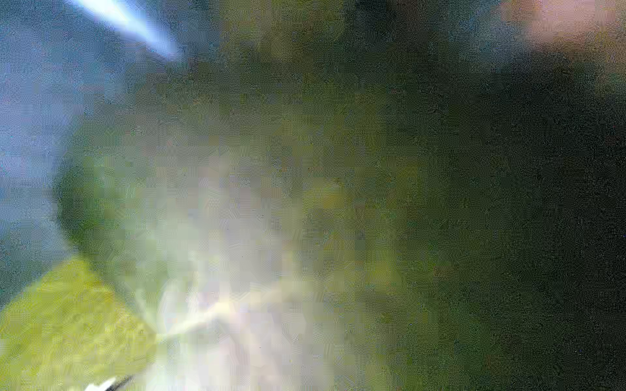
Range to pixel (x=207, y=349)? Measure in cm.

9.0 centimetres

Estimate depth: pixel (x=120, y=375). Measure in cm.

8.6 centimetres

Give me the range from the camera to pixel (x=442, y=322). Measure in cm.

8.8 centimetres

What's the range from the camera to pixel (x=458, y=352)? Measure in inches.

3.3 inches

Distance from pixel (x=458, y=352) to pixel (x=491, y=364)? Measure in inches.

0.5 inches

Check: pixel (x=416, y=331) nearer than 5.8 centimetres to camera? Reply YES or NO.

NO

